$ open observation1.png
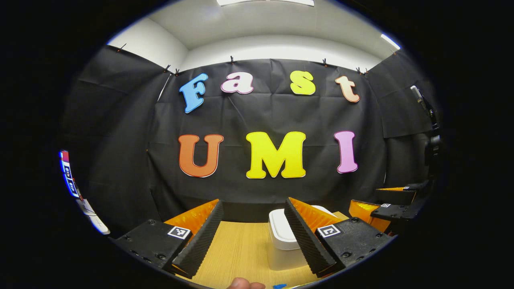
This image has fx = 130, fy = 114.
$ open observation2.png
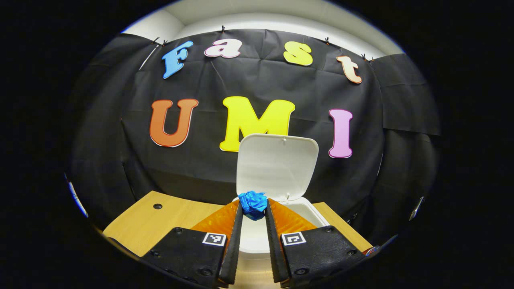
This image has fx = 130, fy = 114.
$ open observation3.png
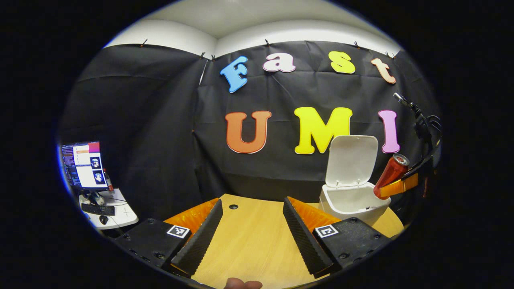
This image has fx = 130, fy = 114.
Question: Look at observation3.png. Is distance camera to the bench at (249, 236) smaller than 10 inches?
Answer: no

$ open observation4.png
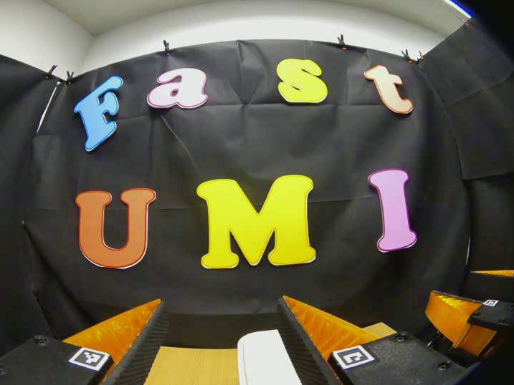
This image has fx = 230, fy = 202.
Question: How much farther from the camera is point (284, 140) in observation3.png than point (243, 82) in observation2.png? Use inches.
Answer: 5.9 inches

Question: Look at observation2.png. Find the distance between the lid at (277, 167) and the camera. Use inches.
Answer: 11.1 inches

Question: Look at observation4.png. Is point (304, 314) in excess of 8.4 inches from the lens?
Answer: no

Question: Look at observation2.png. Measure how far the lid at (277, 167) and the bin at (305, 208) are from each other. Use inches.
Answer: 5.9 inches

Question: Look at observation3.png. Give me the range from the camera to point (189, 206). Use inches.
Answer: 29.2 inches

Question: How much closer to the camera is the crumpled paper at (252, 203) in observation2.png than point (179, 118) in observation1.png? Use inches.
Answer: 25.6 inches

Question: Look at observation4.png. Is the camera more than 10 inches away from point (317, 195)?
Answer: yes

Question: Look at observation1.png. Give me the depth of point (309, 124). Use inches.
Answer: 28.3 inches

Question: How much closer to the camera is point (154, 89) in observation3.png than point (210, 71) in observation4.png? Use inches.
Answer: 8.2 inches

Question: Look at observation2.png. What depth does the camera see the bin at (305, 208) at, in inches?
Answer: 10.8 inches

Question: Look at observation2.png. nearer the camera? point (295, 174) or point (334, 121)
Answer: point (295, 174)

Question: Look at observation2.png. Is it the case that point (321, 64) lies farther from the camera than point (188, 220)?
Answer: yes

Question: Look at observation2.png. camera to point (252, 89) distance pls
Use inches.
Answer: 22.7 inches

